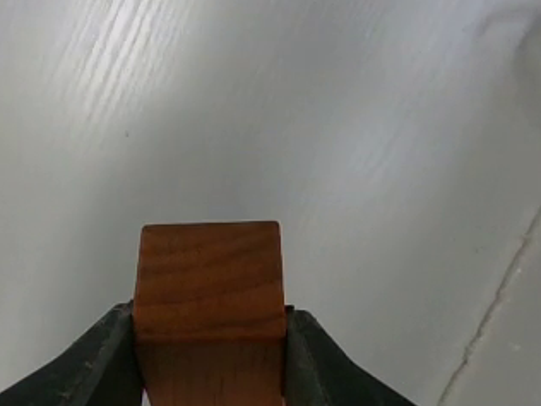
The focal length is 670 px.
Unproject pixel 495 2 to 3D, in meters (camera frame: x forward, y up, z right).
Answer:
(0.337, 0.098, 0.110)

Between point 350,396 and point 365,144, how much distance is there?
0.830 ft

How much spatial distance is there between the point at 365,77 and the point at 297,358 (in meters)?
0.240

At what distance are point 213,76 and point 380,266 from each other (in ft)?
0.416

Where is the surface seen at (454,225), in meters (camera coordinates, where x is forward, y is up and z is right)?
(0.348, -0.012, 0.094)

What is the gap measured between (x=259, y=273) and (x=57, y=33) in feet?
0.688

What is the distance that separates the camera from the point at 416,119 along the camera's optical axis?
33.7cm

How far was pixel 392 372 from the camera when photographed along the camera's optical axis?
1.159 feet

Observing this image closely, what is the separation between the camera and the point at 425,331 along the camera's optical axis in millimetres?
353

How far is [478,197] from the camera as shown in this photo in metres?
0.349

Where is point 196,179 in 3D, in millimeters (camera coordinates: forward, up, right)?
(320, 11, -36)

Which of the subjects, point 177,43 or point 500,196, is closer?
point 177,43

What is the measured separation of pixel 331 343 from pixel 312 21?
9.27 inches

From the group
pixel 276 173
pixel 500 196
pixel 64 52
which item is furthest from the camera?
pixel 500 196

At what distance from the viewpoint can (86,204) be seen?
0.312 metres

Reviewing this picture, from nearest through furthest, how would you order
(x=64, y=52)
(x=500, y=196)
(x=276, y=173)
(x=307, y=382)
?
1. (x=307, y=382)
2. (x=64, y=52)
3. (x=276, y=173)
4. (x=500, y=196)

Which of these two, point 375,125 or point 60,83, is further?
point 375,125

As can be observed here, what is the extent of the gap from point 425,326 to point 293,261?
0.265ft

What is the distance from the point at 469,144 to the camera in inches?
13.55

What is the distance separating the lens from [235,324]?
12.6 cm

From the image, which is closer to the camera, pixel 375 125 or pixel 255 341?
pixel 255 341

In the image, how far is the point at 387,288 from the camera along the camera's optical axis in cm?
34.6

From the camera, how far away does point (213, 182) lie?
322mm
